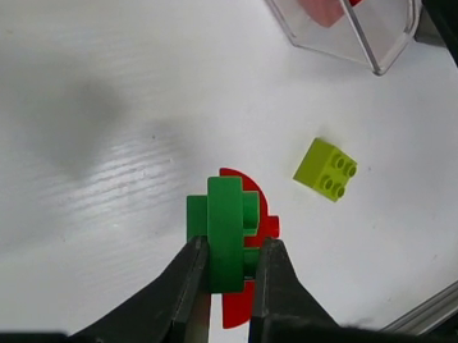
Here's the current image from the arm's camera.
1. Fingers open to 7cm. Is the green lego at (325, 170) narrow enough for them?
Yep.
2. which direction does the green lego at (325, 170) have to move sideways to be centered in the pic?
Left.
